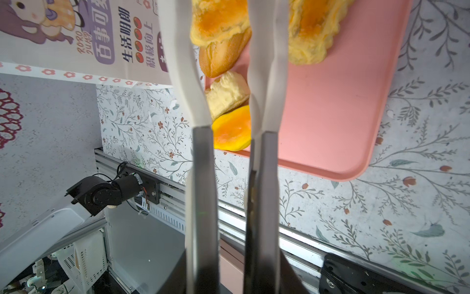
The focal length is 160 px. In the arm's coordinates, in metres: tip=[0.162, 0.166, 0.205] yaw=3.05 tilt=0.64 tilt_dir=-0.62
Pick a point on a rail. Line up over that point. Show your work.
Rail: pixel (178, 193)
Going straight down, the gripper lands at: (298, 160)
Error right in the image ≈ -0.288 m
Error up in the image ≈ -0.125 m
Image right, in the arm's axes = (cos(yaw), sin(yaw)) = (cos(3.05), sin(3.05)) = (-0.996, 0.091)
Image up, in the arm's axes = (-sin(yaw), cos(yaw)) = (-0.091, -0.996)
Move = error right × image right + error up × image up = -0.288 × (-0.996, 0.091) + (-0.125) × (-0.091, -0.996) = (0.298, 0.098) m
Target = tip + move = (0.162, 0.166) + (0.298, 0.098) = (0.460, 0.264) m
Distance to move = √(0.298² + 0.098²) = 0.314 m
Lined up before the move (within 0.02 m)? 0.314 ≥ 0.02, so no
